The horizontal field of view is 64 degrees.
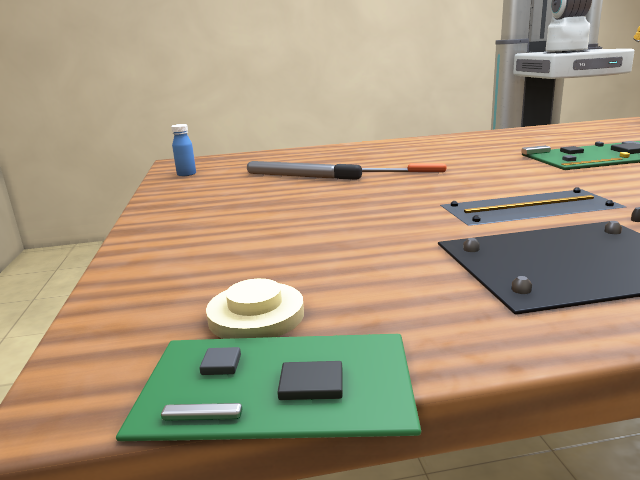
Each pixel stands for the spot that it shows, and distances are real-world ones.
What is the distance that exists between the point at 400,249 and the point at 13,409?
0.461 meters

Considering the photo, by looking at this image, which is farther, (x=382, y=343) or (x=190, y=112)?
(x=190, y=112)

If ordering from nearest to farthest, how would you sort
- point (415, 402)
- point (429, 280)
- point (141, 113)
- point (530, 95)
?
1. point (415, 402)
2. point (429, 280)
3. point (530, 95)
4. point (141, 113)

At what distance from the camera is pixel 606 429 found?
1418mm

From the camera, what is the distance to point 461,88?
10.424ft

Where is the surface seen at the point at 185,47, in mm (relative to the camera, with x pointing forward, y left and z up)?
(2832, 744, 1065)

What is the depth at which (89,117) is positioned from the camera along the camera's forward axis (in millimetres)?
2871

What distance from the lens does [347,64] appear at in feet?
9.879

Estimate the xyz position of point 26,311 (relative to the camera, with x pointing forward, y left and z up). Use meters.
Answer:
(2.296, 1.316, -0.321)

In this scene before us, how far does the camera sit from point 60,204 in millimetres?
3005

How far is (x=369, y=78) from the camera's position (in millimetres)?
3061

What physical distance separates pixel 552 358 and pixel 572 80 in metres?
3.375

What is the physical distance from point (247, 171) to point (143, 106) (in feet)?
6.607

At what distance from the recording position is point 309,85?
3015 millimetres

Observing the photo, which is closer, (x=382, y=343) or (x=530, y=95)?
(x=382, y=343)

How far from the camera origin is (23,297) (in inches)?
95.84

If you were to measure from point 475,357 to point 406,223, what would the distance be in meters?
0.356

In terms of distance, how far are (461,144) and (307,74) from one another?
187.8cm

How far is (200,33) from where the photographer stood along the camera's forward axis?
282.1 cm

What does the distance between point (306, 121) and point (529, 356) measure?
2.779 m

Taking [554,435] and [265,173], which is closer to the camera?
[265,173]

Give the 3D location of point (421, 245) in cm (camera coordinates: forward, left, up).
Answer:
(69.0, -13.7, -0.7)

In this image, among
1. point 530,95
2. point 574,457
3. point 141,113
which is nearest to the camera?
point 574,457
